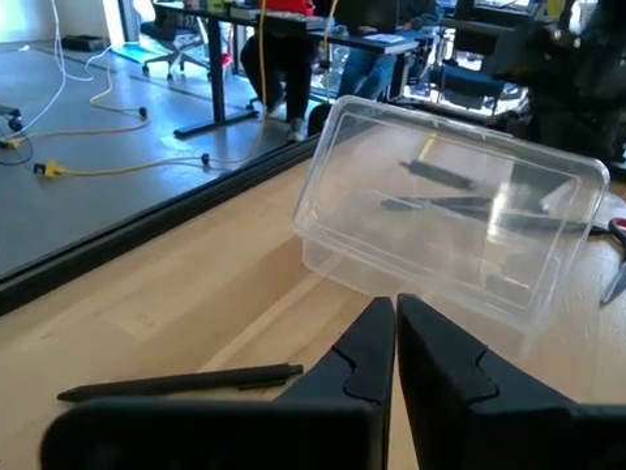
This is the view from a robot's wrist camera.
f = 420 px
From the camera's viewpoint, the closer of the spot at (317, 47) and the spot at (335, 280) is the spot at (335, 280).
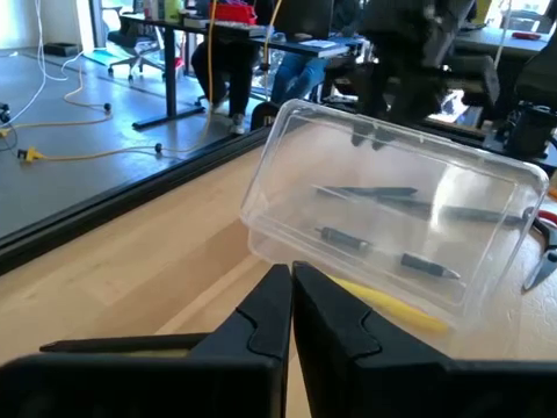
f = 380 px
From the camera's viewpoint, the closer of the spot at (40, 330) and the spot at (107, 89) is the spot at (40, 330).
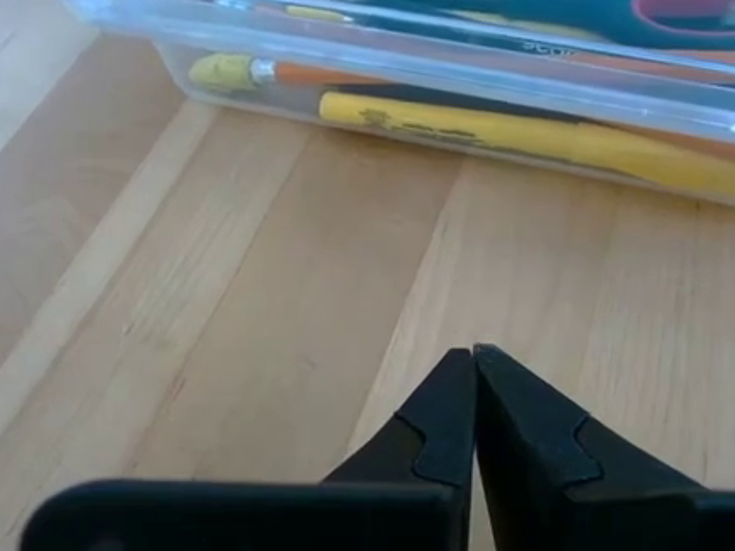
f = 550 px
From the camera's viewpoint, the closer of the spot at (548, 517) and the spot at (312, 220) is the spot at (548, 517).
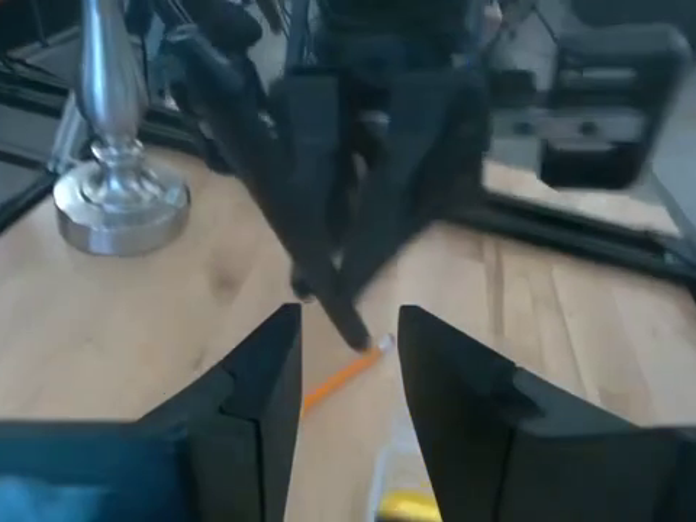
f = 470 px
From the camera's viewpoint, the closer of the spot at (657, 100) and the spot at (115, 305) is the spot at (657, 100).
